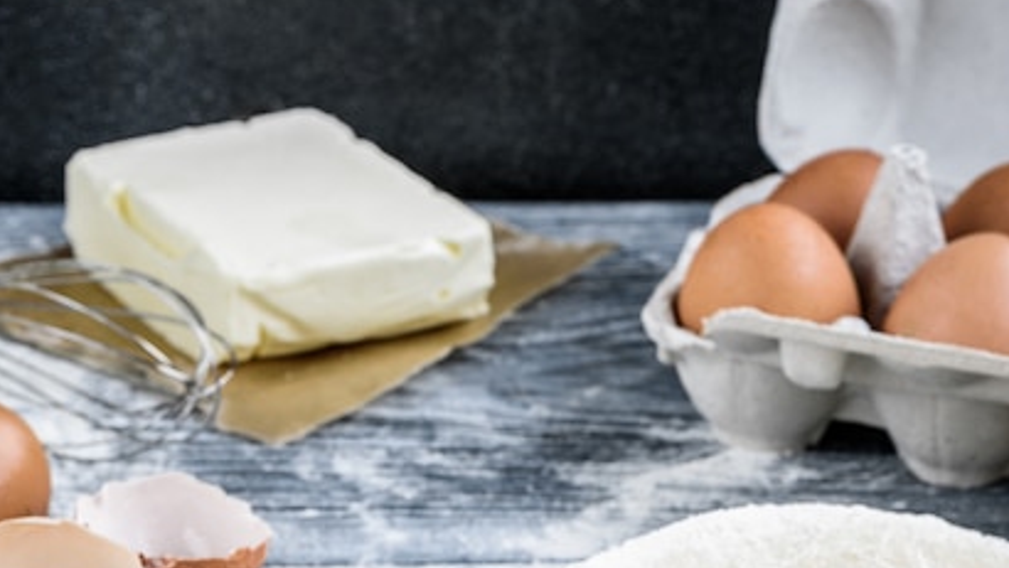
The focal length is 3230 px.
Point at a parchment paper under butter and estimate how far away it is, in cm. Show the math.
Pixel: (385, 360)
Opposite edges: (222, 429), (611, 247)
Apparent size = √((611 - 222)² + (429 - 247)²) = 429 px
True size ≈ 11.1 cm
Distance from the camera = focal length × true size / apparent size = 3230 × 11.1 / 429 = 83.6 cm
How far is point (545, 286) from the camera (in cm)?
89.5
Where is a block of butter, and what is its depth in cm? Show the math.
Pixel: (281, 232)
Opposite edges: (65, 188), (493, 276)
Apparent size = √((493 - 65)² + (276 - 188)²) = 437 px
True size ≈ 11.5 cm
Distance from the camera = focal length × true size / apparent size = 3230 × 11.5 / 437 = 85.0 cm
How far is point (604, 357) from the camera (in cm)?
85.4
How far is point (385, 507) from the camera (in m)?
0.77
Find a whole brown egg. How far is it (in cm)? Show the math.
Pixel: (769, 269)
Opposite edges: (685, 274), (850, 269)
Apparent size = √((850 - 685)² + (274 - 269)²) = 165 px
True size ≈ 3.9 cm
Distance from the camera = focal length × true size / apparent size = 3230 × 3.9 / 165 = 76.3 cm
